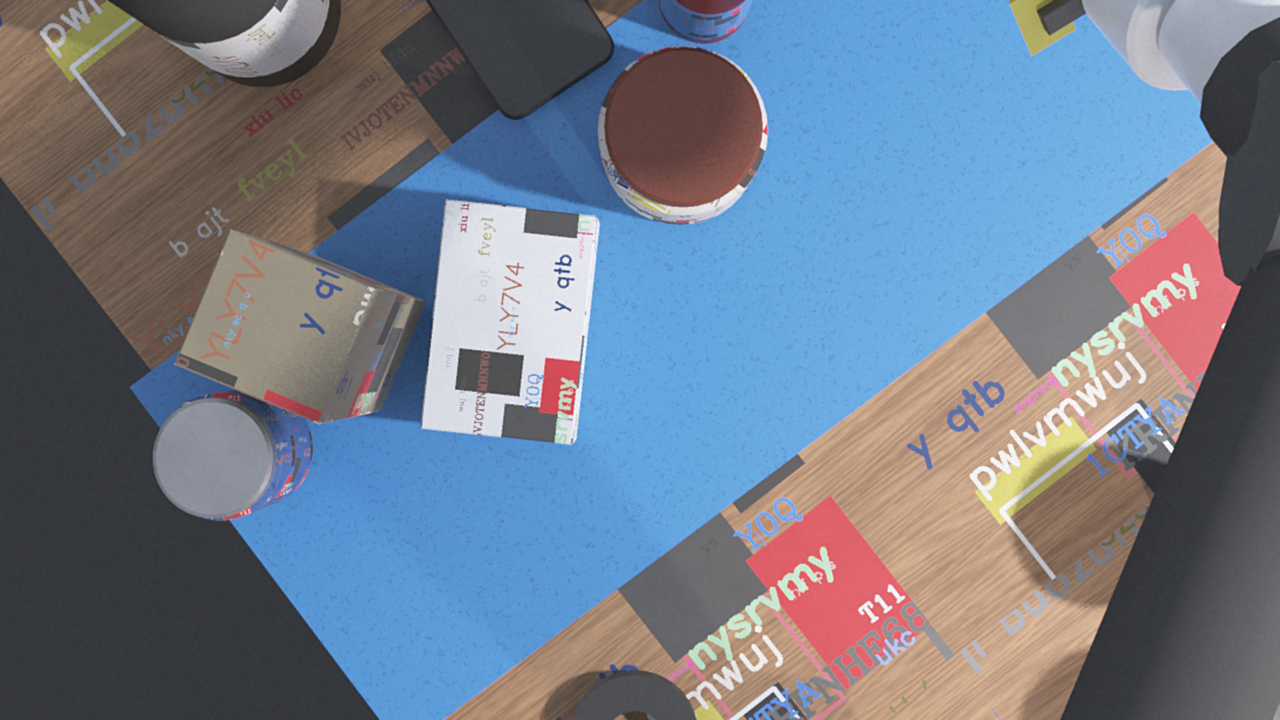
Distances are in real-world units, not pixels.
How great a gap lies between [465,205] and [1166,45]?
1.296 ft

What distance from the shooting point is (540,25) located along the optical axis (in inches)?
42.88

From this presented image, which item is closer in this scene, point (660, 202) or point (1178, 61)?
point (1178, 61)

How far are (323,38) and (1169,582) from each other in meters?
0.605

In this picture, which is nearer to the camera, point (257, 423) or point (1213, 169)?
point (257, 423)

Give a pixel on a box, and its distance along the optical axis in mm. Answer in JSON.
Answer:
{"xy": [510, 322], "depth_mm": 1031}

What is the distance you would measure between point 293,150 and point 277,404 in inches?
10.07

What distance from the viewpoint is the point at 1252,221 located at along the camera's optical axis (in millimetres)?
701

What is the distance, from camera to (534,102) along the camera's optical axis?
1089 mm

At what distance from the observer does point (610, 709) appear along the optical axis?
3.545 ft

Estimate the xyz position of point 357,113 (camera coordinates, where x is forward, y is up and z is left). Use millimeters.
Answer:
(1099, 137, 157)

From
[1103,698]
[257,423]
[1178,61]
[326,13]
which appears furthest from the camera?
[326,13]

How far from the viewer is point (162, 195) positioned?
1099 mm

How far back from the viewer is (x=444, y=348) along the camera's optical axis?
103.1 cm

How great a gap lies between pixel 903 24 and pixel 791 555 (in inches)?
11.89

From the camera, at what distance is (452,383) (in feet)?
3.382

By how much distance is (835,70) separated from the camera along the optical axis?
109.7 centimetres

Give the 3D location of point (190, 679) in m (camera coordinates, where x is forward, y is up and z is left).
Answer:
(1.957, -0.317, 0.446)
